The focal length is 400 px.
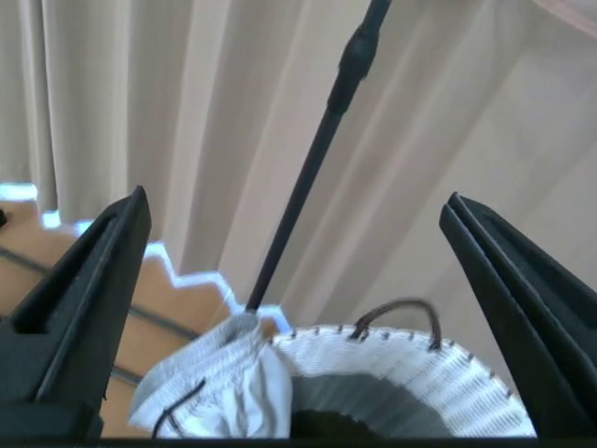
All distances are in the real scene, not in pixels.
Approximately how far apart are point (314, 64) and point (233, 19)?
0.161 m

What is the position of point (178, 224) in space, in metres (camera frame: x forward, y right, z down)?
(1.025, -0.308, 0.001)

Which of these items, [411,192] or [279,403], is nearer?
[279,403]

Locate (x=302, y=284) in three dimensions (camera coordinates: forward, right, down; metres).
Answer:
(1.075, 0.009, 0.158)

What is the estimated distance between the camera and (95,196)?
40.60 inches

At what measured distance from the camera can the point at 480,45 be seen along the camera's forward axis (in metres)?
0.666

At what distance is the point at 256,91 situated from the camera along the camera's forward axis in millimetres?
753

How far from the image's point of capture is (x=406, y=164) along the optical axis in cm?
82.2

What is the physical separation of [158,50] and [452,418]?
84.2 centimetres

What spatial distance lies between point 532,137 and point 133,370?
0.923m

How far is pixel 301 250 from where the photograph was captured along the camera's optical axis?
40.04 inches

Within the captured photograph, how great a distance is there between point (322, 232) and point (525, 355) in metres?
0.837

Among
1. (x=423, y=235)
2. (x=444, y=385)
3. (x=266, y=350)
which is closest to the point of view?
(x=266, y=350)

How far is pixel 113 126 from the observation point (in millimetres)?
898

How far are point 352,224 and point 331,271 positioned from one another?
14.3cm

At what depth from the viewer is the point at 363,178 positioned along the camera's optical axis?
2.806 ft

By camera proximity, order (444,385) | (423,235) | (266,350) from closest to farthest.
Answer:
1. (266,350)
2. (444,385)
3. (423,235)

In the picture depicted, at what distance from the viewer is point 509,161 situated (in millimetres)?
790

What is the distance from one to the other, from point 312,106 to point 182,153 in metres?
0.336

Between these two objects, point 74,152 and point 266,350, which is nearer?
point 266,350

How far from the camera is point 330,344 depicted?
66.4 cm

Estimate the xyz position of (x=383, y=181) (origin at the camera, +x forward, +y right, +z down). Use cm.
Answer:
(85.4, 17.3, -8.9)
